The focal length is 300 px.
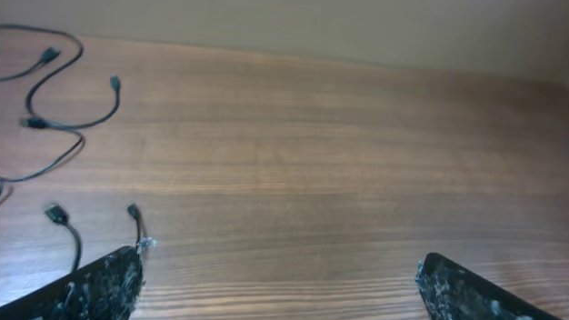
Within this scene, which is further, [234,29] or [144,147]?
[234,29]

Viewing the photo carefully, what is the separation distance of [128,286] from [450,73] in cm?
87.8

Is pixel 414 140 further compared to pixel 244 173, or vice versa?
pixel 414 140

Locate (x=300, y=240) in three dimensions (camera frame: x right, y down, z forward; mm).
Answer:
(20, 102, 372)

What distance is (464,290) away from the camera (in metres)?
0.074

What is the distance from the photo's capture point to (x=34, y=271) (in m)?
0.295

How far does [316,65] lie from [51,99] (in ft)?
1.643

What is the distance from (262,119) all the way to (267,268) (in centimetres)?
26.1

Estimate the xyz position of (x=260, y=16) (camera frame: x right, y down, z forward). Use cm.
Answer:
(-5.0, -29.6, 60.8)

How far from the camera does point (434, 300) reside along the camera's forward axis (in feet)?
0.289

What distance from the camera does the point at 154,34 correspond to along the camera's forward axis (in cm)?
60.2

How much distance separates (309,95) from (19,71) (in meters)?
0.498

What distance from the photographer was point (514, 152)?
0.586 metres

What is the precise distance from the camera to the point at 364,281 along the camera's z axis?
35.2 cm

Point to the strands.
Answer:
(64, 126)

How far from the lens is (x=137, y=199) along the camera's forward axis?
14.54 inches

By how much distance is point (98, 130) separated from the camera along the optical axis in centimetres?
43.1

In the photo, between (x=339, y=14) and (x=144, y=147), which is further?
(x=339, y=14)
